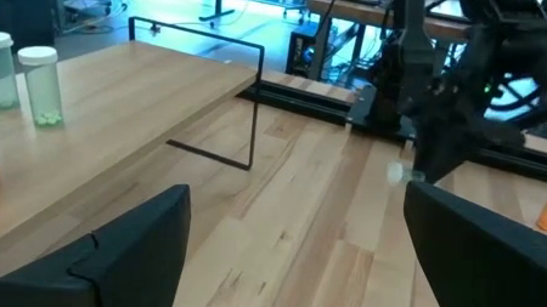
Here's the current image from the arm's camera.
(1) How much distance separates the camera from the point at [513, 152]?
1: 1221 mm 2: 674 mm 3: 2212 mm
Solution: 2
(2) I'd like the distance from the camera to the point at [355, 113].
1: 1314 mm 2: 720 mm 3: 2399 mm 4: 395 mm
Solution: 2
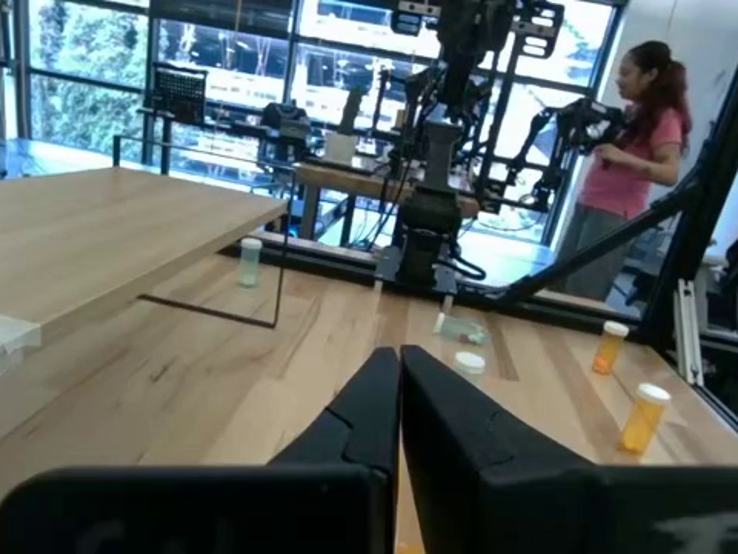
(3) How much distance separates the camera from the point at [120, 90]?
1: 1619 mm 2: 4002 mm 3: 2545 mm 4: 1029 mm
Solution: 2
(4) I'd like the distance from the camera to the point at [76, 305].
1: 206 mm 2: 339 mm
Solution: 1
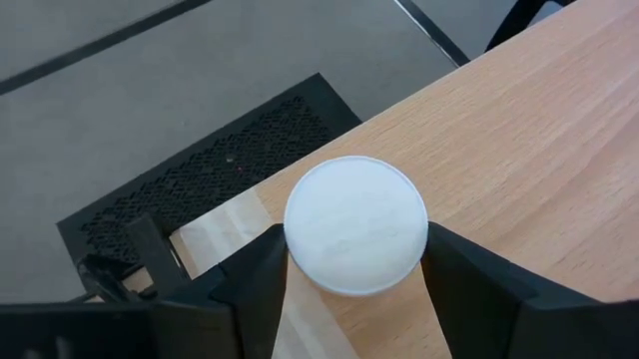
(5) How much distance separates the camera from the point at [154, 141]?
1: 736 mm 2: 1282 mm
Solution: 2
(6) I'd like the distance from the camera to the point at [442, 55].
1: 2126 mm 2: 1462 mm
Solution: 2
